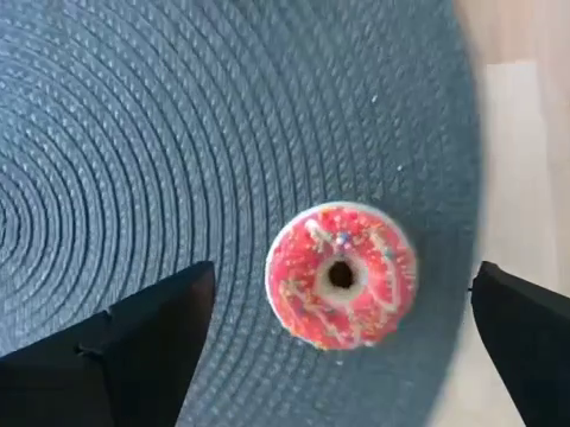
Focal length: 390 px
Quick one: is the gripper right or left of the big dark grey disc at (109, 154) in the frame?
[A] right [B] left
A
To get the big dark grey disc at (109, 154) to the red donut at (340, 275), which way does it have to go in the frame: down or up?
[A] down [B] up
A
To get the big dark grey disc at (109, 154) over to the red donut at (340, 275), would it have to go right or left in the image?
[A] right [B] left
A
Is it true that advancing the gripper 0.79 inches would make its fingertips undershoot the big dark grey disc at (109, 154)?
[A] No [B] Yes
B
